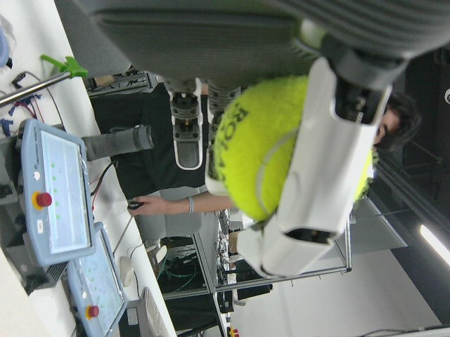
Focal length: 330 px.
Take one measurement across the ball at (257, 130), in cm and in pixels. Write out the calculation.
Actual size ~ 4.3 cm
Endpoints: (239, 208), (269, 80)
Size in the image = sqrt((269 - 239)**2 + (208 - 80)**2) = 131 px
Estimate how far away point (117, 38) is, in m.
0.08
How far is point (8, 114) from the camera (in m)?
0.68
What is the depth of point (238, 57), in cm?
8.7
